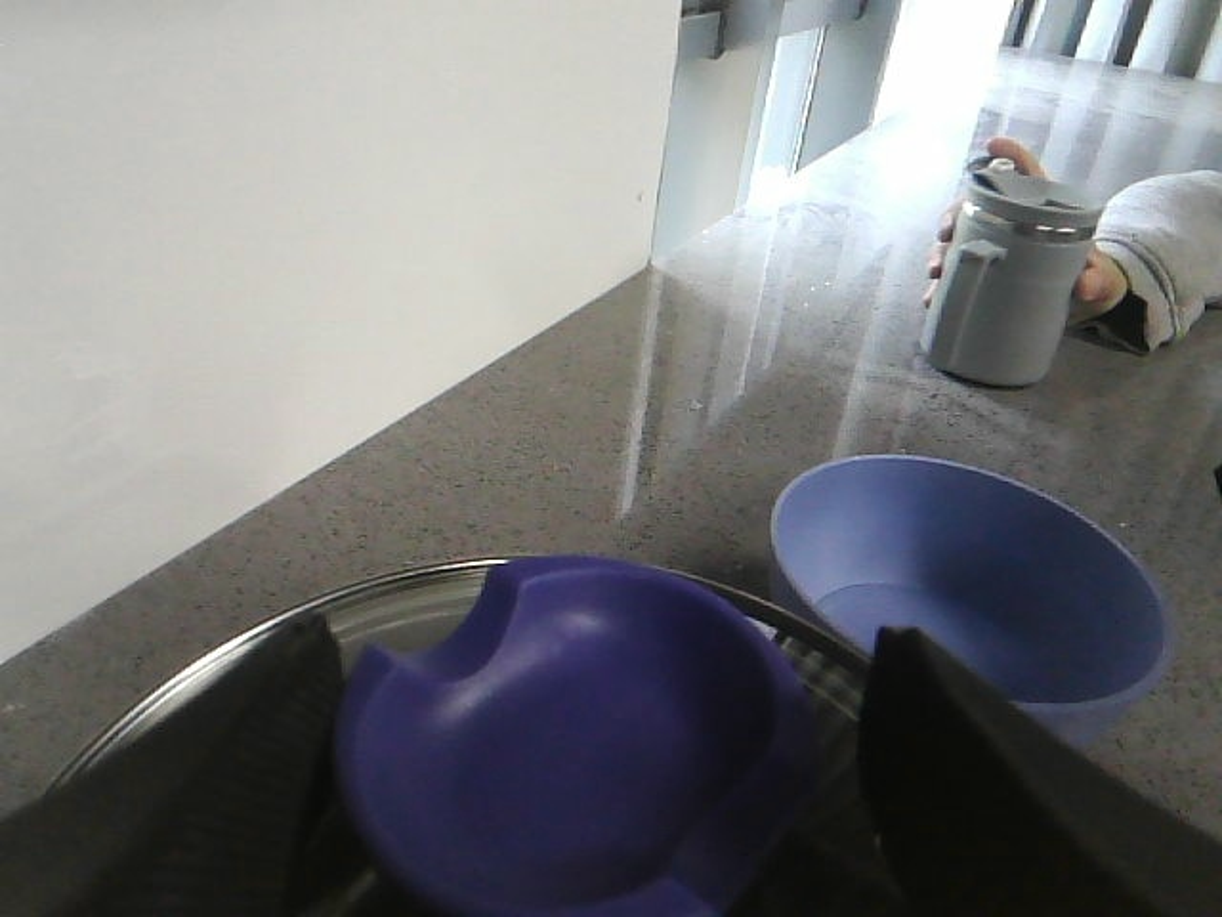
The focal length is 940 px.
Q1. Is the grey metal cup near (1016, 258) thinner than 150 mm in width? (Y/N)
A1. Y

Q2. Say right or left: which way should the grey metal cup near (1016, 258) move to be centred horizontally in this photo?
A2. left

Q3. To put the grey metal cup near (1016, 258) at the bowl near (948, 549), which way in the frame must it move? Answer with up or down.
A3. down

